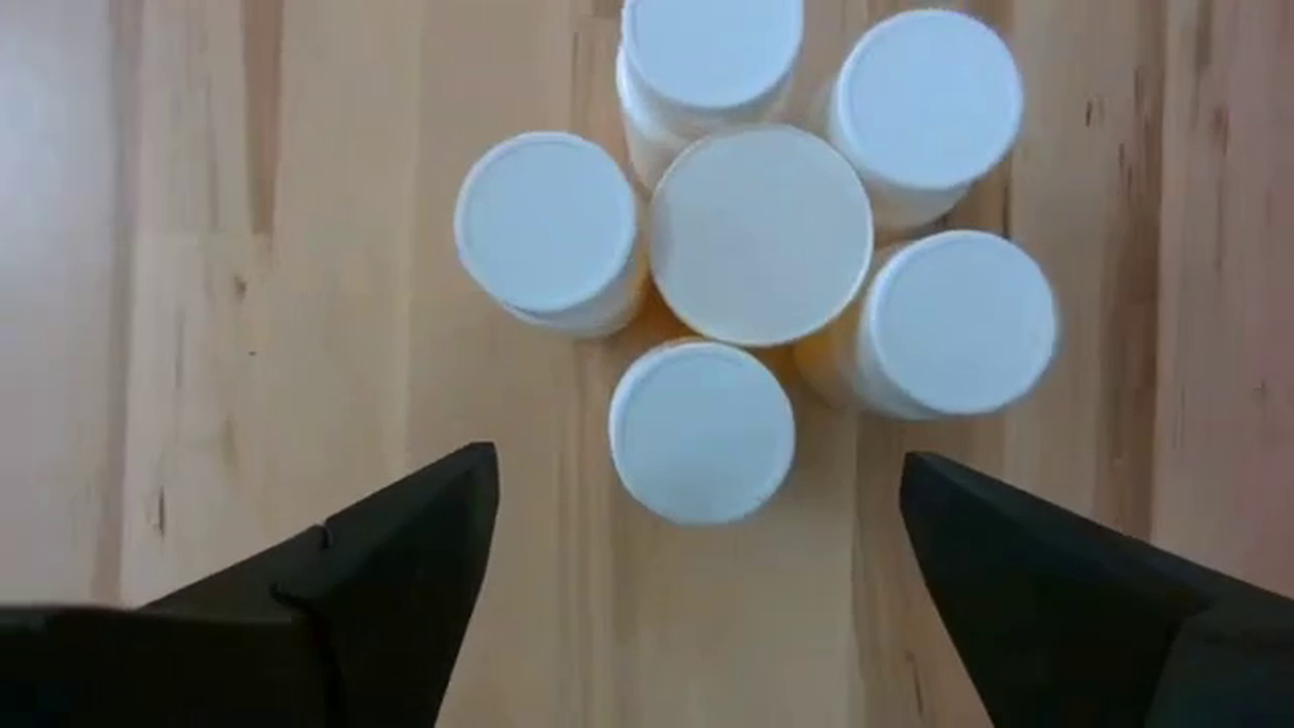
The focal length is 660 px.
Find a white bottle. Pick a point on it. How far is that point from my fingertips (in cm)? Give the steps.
Where the fingertips would meet: at (712, 484), depth ≈ 11.0 cm
White bottle: at (937, 350), depth ≈ 12.4 cm
Ahead = object depth - fingertip depth = 12.4 - 11.0 = 1.4 cm
Right of the fingertips ≈ 4.4 cm
Down from the fingertips ≈ -2.3 cm
Straight-line distance = √(ahead² + right² + down²) = √(1.4² + 4.4² + (-2.3)²) = 5.2 cm
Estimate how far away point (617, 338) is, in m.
0.20
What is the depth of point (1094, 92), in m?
0.19
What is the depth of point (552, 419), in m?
0.20
